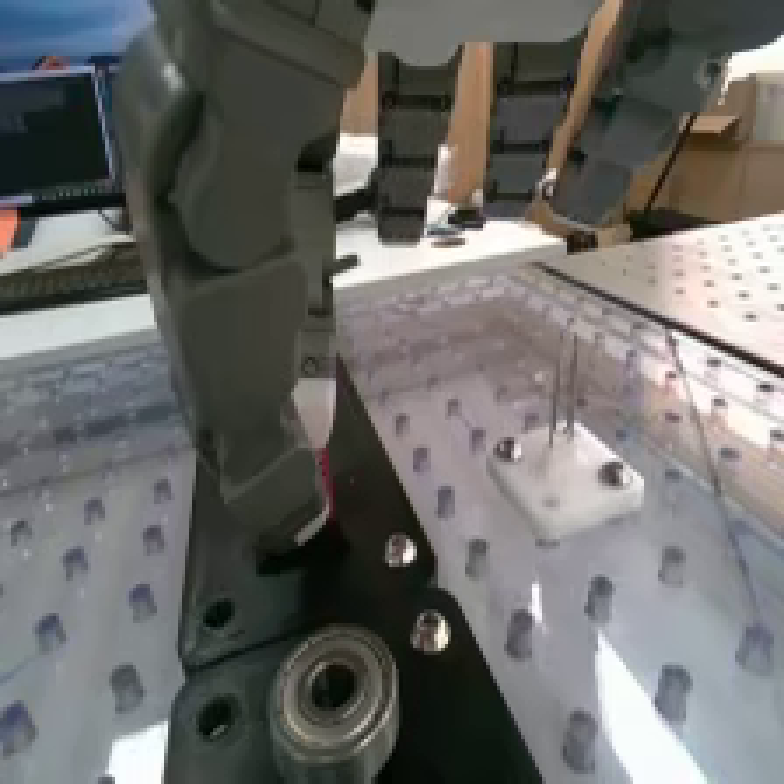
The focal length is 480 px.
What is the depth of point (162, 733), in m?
0.112
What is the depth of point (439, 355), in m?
0.270
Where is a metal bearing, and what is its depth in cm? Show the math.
Pixel: (313, 726)
Edges: (271, 705), (397, 705)
Apparent size = 397 - 271 = 126 px
True size: about 2.3 cm
Distance from the camera = focal length * true size / apparent size = 480 * 2.3 / 126 = 8.8 cm
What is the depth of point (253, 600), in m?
0.128
